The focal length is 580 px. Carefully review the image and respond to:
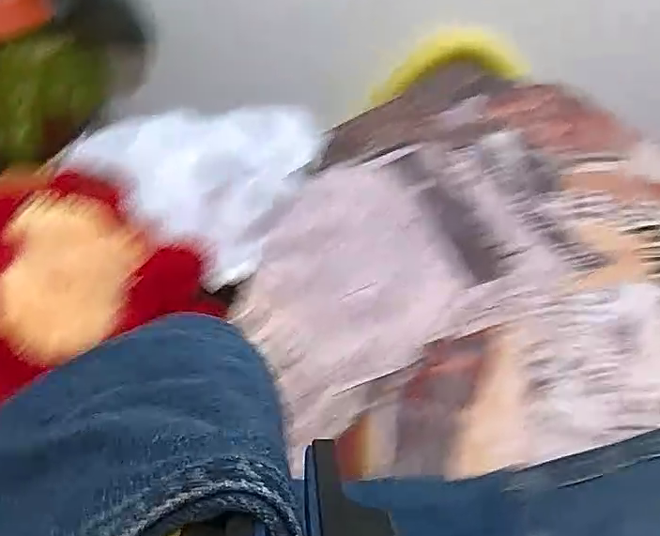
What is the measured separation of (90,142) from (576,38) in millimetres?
1167

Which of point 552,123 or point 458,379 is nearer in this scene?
point 458,379

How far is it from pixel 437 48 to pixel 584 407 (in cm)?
122.6

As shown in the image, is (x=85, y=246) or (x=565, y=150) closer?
(x=85, y=246)

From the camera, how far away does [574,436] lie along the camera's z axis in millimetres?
339

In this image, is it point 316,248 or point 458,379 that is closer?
point 458,379

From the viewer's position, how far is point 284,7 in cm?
139.3

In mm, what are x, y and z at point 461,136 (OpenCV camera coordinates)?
(152, -153, 644)

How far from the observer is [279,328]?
428mm

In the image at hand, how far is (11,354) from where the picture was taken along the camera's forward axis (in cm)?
37.0

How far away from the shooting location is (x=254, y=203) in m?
0.58

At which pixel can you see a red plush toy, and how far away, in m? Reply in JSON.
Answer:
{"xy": [35, 292], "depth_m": 0.398}

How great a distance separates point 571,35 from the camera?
1282mm

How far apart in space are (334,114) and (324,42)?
0.20 meters

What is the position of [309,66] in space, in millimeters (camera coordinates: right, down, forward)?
(-49, -540, 1476)

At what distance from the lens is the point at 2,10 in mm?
1050

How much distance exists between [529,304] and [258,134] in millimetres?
517

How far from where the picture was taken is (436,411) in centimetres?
35.7
